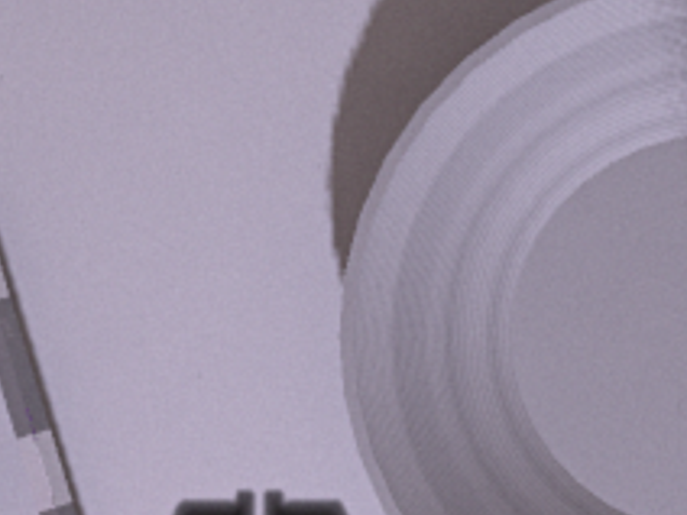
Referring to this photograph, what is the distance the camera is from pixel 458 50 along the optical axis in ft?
1.180

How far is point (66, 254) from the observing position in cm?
39.1

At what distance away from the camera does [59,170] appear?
1.280 ft

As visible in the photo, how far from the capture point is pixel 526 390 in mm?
354

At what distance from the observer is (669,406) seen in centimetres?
34.5
